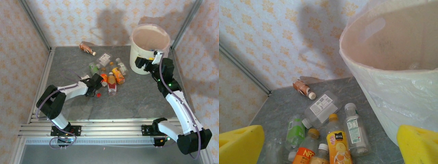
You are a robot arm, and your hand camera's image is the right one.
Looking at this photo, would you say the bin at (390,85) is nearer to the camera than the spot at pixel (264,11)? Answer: Yes.
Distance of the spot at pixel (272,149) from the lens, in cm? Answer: 53.5 centimetres.
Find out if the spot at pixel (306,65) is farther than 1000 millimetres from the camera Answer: No.
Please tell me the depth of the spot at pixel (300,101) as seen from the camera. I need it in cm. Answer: 67.8 centimetres.
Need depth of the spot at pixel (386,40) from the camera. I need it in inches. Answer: 13.6 inches.
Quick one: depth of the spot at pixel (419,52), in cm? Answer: 35.5 centimetres.
